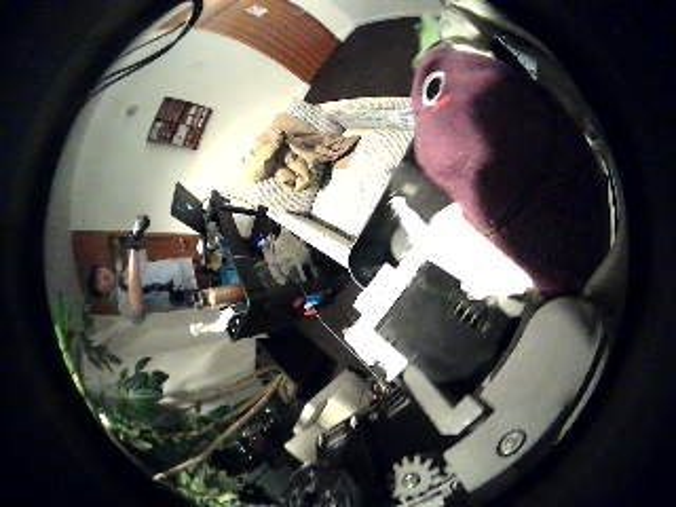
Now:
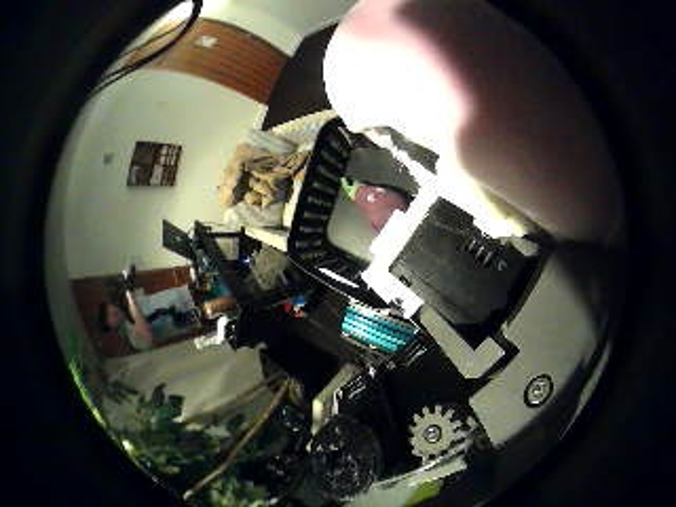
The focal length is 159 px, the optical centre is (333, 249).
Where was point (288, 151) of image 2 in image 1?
[334, 132]
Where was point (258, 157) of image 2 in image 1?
[300, 131]
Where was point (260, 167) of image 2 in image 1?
[300, 143]
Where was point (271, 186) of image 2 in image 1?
[309, 167]
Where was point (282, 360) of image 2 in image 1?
[279, 356]
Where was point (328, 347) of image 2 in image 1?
[330, 351]
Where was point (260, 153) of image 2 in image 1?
[303, 127]
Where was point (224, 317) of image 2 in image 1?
[229, 310]
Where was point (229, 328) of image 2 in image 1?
[232, 322]
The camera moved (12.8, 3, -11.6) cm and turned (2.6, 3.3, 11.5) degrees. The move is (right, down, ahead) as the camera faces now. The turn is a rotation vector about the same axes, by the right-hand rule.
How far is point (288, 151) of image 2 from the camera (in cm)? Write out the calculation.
In image 1: (334, 132)
Lens distortion: too large to triangulate
Estimated depth: about 94.7 cm
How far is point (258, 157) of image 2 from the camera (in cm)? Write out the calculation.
In image 1: (300, 131)
Lens distortion: too large to triangulate
Estimated depth: about 80.6 cm
